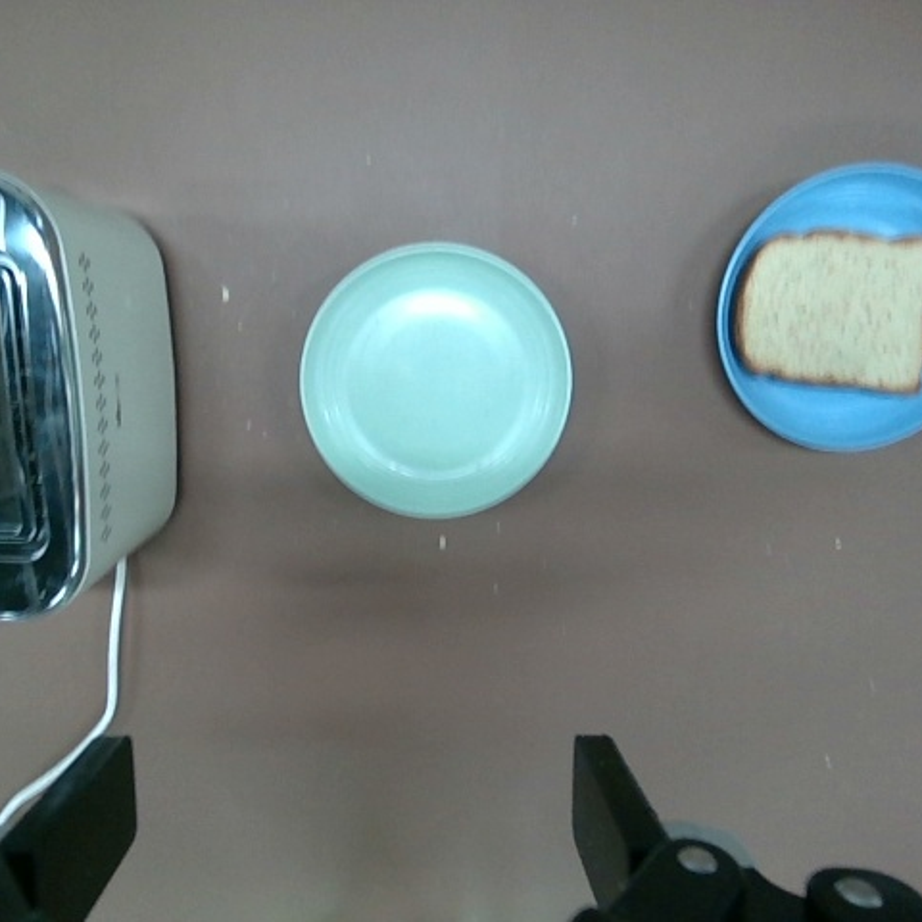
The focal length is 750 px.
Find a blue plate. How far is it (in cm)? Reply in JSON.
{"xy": [890, 200], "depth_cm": 52.3}
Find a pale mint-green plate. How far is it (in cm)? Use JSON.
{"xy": [438, 365], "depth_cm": 56.4}
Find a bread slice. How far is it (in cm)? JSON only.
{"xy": [834, 308], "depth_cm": 52.8}
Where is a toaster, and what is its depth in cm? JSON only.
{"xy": [33, 292], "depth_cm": 38.8}
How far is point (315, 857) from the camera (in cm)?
66.5
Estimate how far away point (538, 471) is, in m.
0.581
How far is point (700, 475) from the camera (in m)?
0.581
